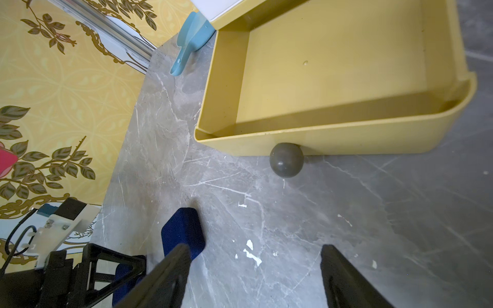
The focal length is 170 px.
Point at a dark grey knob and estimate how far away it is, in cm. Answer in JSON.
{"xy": [286, 159], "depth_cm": 13.8}
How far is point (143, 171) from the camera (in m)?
0.387
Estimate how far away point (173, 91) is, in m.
0.404
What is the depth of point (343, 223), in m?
0.139
